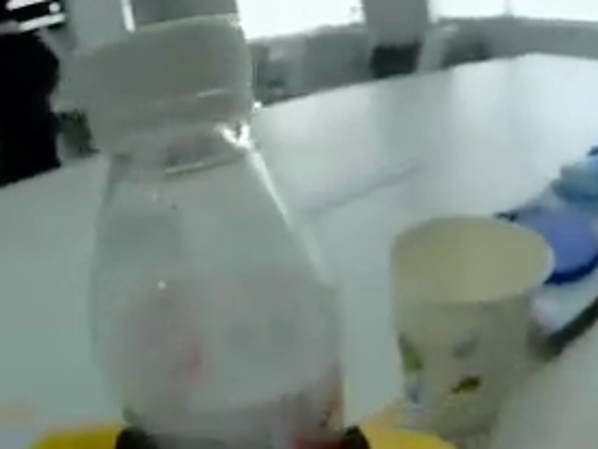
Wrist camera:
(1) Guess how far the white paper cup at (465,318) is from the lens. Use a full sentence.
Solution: Measured from the camera, the white paper cup at (465,318) is 6.0 inches away.
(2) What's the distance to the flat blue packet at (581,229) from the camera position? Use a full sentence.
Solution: The flat blue packet at (581,229) appears at a camera distance of 12.5 inches.
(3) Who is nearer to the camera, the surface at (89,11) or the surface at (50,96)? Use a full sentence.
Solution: Between the surface at (89,11) and the surface at (50,96), the lens is nearest to the surface at (50,96).
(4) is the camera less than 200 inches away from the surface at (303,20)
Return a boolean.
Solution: true
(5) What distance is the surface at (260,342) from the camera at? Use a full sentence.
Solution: The distance between the lens and the surface at (260,342) is 3.2 inches.
